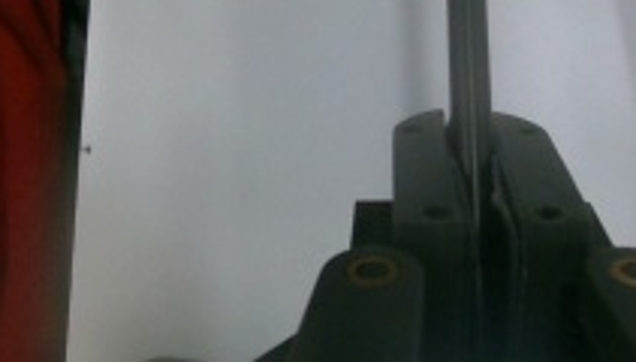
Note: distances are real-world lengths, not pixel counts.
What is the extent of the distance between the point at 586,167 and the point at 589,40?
0.100ft

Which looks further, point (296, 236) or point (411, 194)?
point (296, 236)

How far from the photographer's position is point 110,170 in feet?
0.572

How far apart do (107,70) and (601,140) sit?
0.127 meters

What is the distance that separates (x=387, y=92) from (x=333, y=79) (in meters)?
0.014

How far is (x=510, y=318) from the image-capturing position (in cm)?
7.6

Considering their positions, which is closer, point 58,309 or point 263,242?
point 263,242

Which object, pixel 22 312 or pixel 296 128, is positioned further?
pixel 22 312

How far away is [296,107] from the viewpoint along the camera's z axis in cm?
16.4

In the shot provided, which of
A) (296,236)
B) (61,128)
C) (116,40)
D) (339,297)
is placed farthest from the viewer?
(61,128)

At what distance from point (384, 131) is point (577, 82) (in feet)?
0.154

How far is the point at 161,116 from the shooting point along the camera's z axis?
0.569 feet

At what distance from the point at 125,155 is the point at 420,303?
0.411ft

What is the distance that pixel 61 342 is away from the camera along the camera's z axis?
0.233 m

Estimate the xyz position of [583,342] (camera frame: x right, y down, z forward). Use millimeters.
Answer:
(30, 18, 72)

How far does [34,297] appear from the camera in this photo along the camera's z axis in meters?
0.227

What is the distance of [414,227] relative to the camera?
75mm

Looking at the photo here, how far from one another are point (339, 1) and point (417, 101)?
0.034 meters

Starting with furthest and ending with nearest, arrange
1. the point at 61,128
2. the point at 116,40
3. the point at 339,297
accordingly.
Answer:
the point at 61,128
the point at 116,40
the point at 339,297

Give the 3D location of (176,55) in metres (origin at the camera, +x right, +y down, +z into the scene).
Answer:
(-0.036, -0.033, 0.175)

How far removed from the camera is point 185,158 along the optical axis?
0.170 meters

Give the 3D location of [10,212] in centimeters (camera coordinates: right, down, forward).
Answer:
(-9.8, 0.9, 22.7)

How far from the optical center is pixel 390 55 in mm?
159
